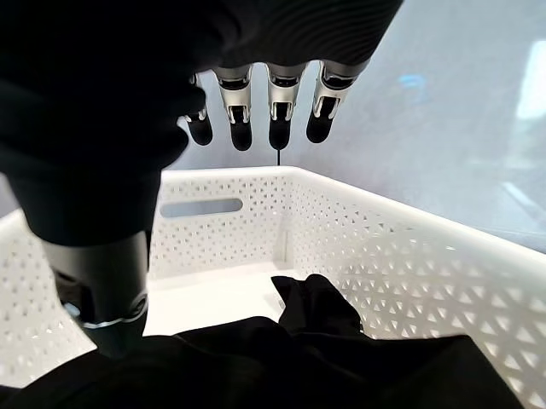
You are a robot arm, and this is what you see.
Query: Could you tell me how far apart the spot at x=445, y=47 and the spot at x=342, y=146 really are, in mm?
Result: approximately 206 mm
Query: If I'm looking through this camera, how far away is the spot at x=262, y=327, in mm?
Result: approximately 156 mm
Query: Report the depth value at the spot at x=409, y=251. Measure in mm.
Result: approximately 210 mm
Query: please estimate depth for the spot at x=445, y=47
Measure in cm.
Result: approximately 40.2 cm
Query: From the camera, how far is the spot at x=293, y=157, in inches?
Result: approximately 22.7 in
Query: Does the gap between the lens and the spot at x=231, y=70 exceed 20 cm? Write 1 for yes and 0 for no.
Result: 0
